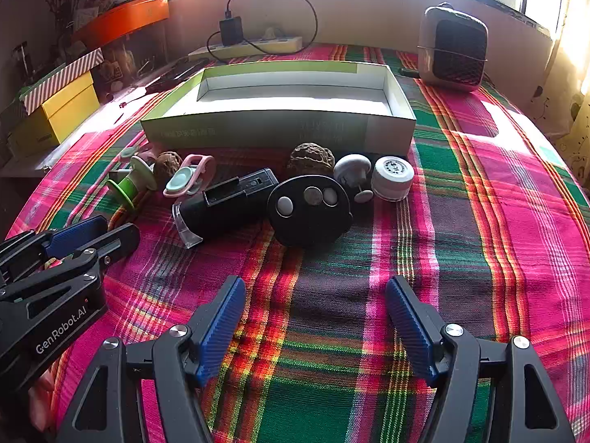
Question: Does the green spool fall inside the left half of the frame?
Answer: Yes

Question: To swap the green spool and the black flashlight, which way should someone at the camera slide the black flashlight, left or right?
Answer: Left

